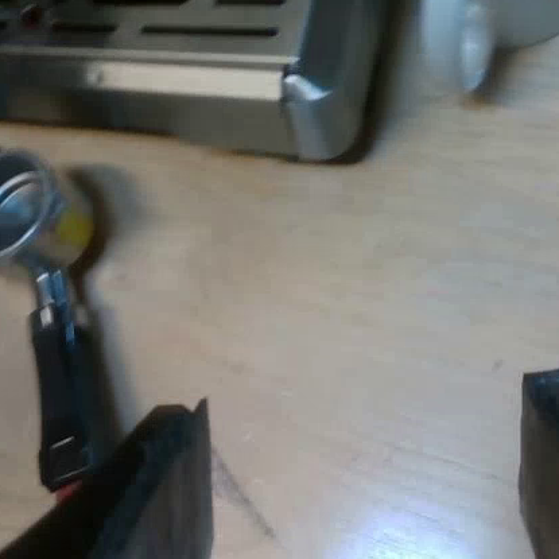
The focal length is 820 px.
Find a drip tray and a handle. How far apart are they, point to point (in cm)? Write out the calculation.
Drip tray: pixel (232, 35), depth ≈ 35.5 cm
Handle: pixel (68, 457), depth ≈ 34.3 cm
Offset across the image ≈ 19.0 cm
Depth offset = 35.5 - 34.3 = 1.2 cm
Distance = √(offset across the image² + depth offset²) = √(19.0² + 1.2²) = 19.0 cm
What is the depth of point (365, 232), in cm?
37.0
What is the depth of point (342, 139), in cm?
36.6
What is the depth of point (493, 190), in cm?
36.1
